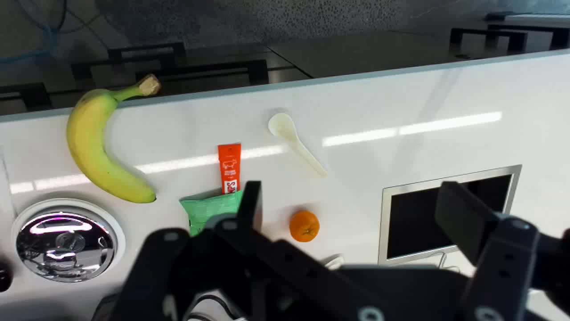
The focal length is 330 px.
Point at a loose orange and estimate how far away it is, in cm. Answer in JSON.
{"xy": [304, 226], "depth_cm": 55.8}
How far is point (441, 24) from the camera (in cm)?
135.1
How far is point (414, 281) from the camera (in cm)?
9.1
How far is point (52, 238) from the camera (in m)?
0.47
